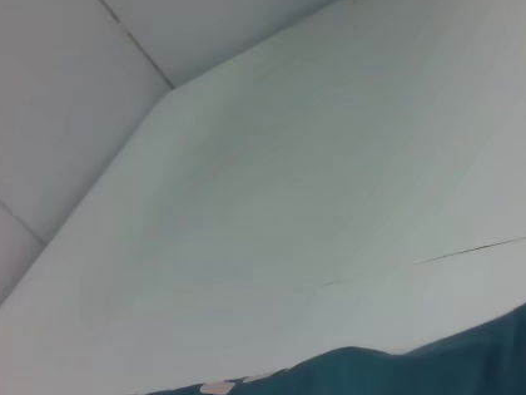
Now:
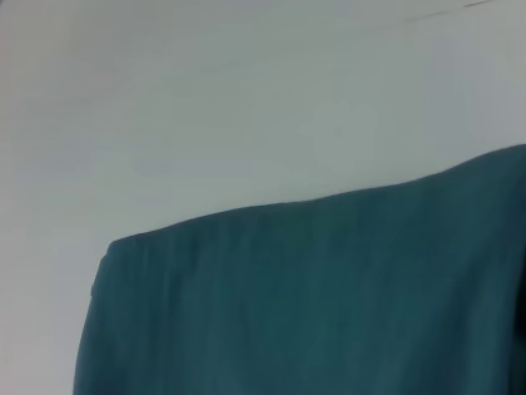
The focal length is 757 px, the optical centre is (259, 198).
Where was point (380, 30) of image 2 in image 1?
[279, 295]
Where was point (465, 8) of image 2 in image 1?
[328, 282]
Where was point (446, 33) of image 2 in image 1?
[315, 299]
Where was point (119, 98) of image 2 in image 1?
[104, 342]
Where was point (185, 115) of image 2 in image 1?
[147, 355]
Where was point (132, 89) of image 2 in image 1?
[114, 336]
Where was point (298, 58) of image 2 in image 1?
[227, 313]
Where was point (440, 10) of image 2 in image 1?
[315, 283]
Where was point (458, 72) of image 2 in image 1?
[318, 325]
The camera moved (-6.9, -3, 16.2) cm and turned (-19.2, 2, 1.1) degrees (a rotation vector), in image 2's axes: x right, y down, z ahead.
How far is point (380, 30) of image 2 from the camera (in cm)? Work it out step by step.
In image 1: (279, 295)
Lens distortion: small
Corrected for the turn = (279, 295) rotated by (19.2, -2, -1.1) degrees = (252, 38)
Disparity in x = 252 − 380 = -128 px
Pixels from centre = 252 − 259 = -7 px
Depth = (focal length × move right − pixels from centre × move ahead) ÷ disparity = (757 × (-6.9) − (-7) × 16.2) ÷ (-128) = (-5223.3 − (-113.4)) ÷ (-128) = -5109.9 ÷ (-128) = 39.9 cm
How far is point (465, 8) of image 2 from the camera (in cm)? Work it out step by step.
In image 1: (328, 282)
Lens distortion: small
Corrected for the turn = (328, 282) rotated by (19.2, -2, -1.1) degrees = (301, 24)
Disparity in x = 301 − 465 = -164 px
Pixels from centre = 301 − 259 = 42 px
Depth = (focal length × move right − pixels from centre × move ahead) ÷ disparity = (757 × (-6.9) − 42 × 16.2) ÷ (-164) = (-5223.3 − 680.4) ÷ (-164) = -5903.7 ÷ (-164) = 36.0 cm
